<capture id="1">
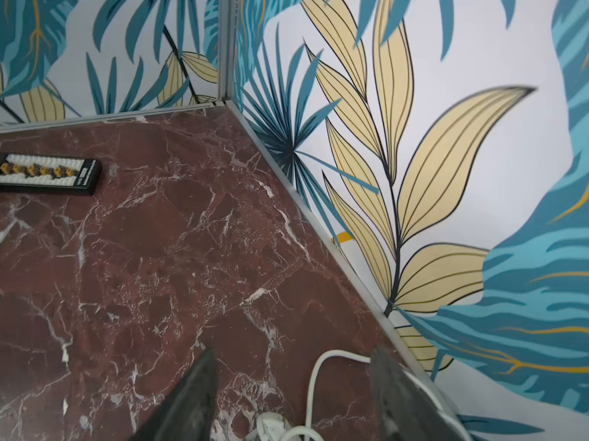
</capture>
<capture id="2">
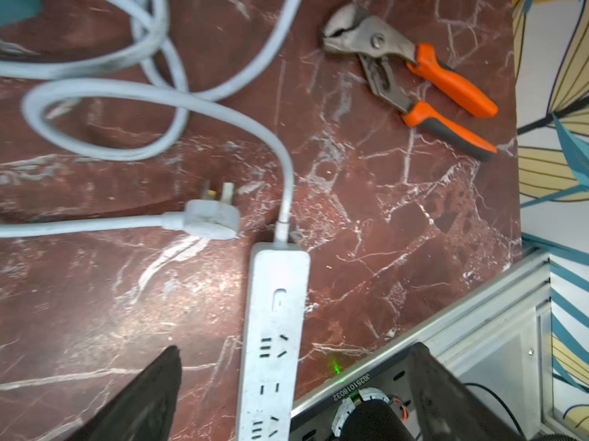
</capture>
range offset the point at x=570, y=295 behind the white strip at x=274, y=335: 5.8 inches.
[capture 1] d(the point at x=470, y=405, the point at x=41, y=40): 36.5 inches.
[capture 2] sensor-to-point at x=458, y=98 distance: 9.4 inches.
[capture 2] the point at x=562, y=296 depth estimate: 13.9 inches.
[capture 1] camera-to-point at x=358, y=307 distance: 17.1 inches.
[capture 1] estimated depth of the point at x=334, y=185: 18.5 inches.
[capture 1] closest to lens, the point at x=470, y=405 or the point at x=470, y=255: The point at x=470, y=255.
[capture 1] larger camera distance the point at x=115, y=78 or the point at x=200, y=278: The point at x=115, y=78.
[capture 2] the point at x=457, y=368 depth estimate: 12.6 inches.
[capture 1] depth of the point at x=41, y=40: 17.6 inches.
